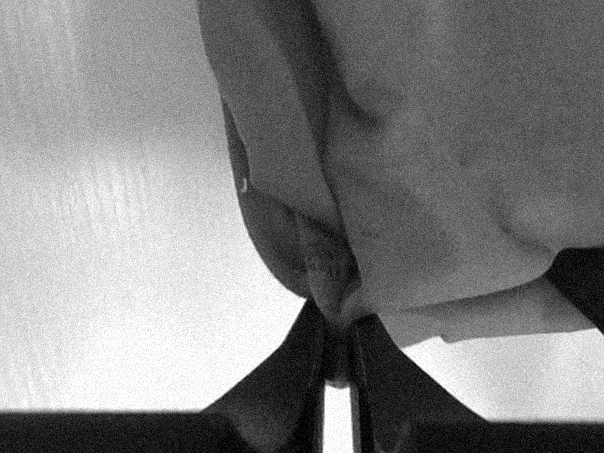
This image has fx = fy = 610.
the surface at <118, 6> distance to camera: 6.9 in.
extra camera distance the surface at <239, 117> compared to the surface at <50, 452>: 4.3 in.
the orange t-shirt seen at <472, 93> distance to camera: 6.4 in.
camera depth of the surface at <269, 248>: 6.3 in.
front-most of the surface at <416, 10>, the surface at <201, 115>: The surface at <416, 10>.
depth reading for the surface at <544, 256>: 7.0 in.
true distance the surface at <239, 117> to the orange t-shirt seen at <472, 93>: 2.5 in.
